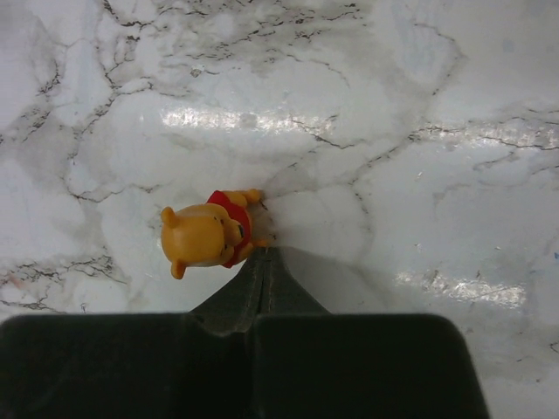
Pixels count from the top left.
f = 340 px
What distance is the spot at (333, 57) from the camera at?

approximately 14 cm

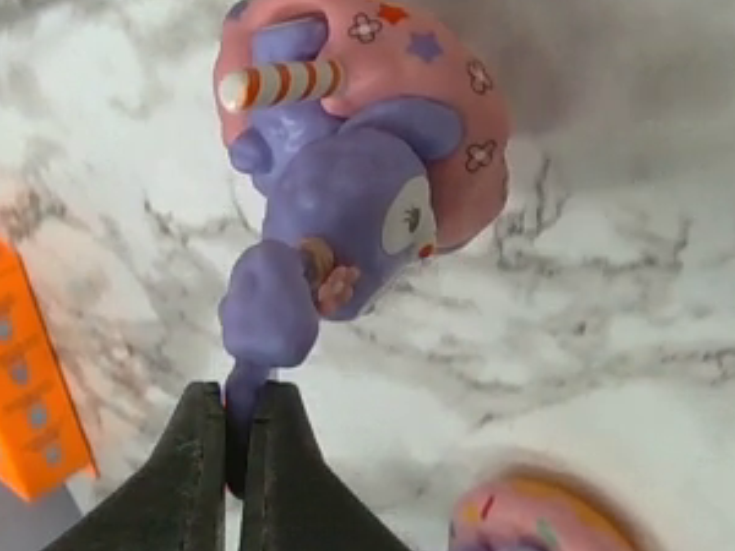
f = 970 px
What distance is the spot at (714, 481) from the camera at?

approximately 23 cm

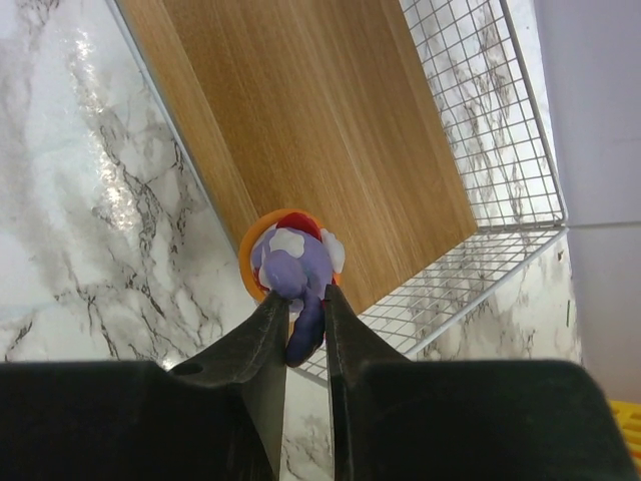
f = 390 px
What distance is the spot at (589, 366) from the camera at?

approximately 42 cm

